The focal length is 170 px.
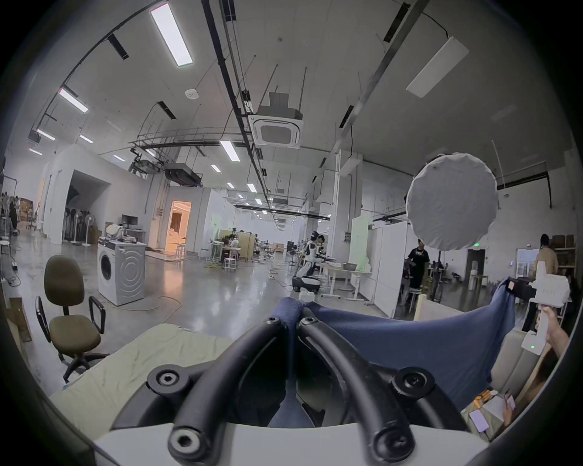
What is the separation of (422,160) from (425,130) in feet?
5.858

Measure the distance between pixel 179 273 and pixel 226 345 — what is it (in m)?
3.985

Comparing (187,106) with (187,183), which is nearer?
(187,106)

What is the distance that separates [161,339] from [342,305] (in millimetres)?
3374

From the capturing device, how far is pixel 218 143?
14.060ft

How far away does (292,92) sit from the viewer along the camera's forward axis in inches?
147.57

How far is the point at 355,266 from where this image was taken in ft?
12.827

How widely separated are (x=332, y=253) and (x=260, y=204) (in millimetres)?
3980

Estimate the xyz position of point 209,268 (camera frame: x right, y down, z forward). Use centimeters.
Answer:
(-267.7, 113.7, 516.7)

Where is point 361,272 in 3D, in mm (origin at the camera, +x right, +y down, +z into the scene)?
(1616, 899, 3767)

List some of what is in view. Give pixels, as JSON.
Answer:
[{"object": "washing machine", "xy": [121, 272]}, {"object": "office chair", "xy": [66, 315]}]

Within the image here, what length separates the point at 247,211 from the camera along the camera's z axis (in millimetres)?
7534

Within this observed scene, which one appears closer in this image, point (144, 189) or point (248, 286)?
point (248, 286)

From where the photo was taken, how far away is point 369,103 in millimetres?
3559

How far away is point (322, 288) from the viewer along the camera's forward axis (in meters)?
4.387

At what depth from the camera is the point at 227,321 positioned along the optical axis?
2.108 m

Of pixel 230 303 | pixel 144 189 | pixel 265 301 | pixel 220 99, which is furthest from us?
pixel 144 189

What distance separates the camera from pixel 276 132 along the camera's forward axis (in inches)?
118.46
